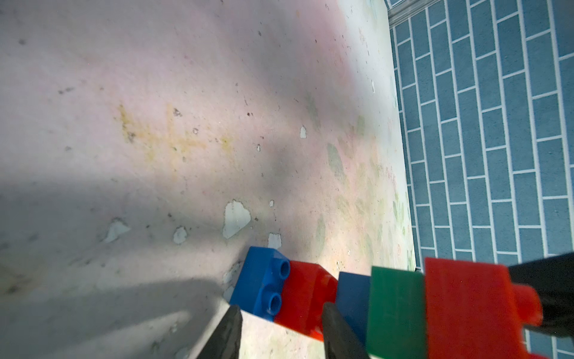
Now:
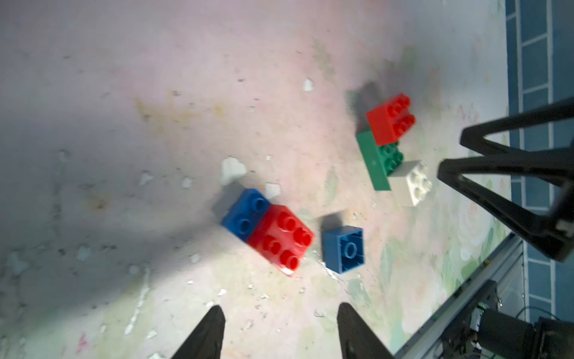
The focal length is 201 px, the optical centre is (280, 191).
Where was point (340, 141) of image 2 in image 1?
[326, 189]
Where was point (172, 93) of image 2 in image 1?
[172, 111]
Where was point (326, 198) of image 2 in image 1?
[317, 248]
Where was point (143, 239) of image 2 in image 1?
[96, 341]
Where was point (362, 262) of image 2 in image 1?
hidden
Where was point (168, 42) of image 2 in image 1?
[175, 50]
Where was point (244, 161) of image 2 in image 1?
[248, 207]
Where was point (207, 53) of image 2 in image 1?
[218, 76]
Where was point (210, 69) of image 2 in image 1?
[219, 94]
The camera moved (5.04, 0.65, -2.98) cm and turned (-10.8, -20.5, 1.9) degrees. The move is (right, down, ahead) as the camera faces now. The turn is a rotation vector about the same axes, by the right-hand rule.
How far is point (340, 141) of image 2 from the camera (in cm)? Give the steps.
In image 1: (326, 189)
Lens distortion: small
With the camera's turn undone = (326, 189) rotated by (10.8, 20.5, -1.9) degrees = (414, 143)
Parallax in x = 414 - 340 = 74 px
Pixels from centre = 414 - 280 = 134 px
Depth = (focal length * move right - pixels from centre * move ahead) / parallax = (201 * 5.04 - 134 * (-2.98)) / 74 = (1013.04 - (-399.32)) / 74 = 1412.36 / 74 = 19.1 cm
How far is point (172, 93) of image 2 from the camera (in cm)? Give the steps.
In image 1: (172, 111)
Lens distortion: small, but non-square pixels can throw off triangulation
Estimated depth ~ 12.4 cm
